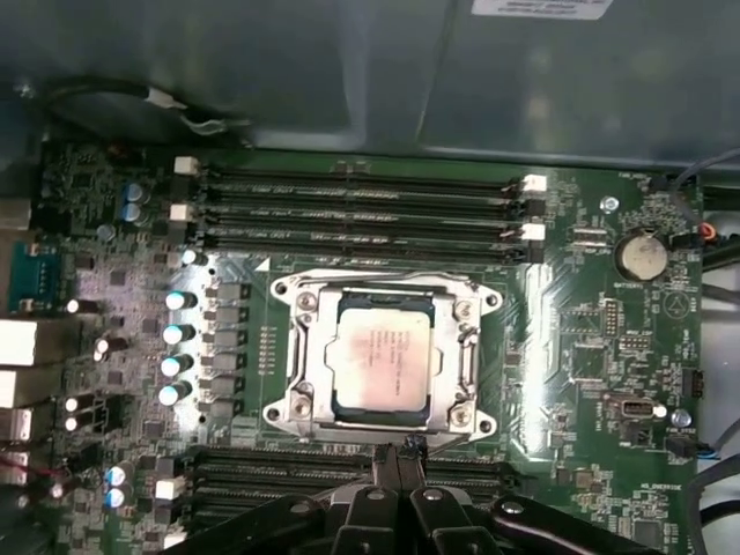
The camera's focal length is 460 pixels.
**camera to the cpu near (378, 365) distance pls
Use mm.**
Close to 198 mm.

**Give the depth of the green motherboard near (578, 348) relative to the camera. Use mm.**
Its depth is about 207 mm.

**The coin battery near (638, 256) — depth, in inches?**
The coin battery near (638, 256) sits about 8.0 in away.

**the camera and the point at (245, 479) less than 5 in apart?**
no

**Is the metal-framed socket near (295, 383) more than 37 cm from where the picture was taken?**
no

